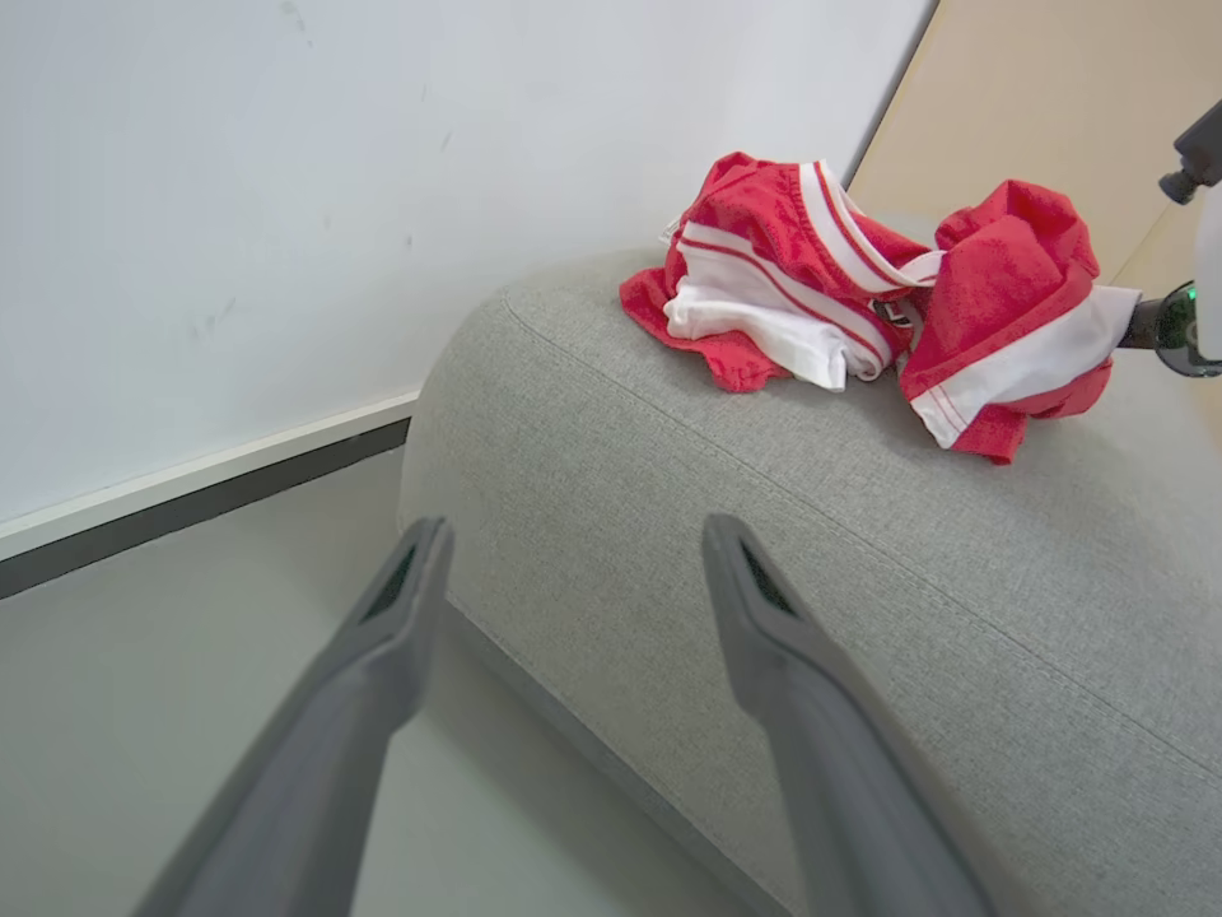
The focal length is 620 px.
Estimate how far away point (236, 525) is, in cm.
60.3
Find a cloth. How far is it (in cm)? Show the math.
Location: (796, 291)
Opposite edges: (675, 231), (1111, 349)
Size in the image = √((1111 - 675)² + (349 - 231)²) = 452 px
True size ≈ 23.0 cm
Distance = focal length × true size / size in the image = 620 × 23.0 / 452 = 31.5 cm
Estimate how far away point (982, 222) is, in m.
0.32
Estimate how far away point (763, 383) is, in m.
0.34
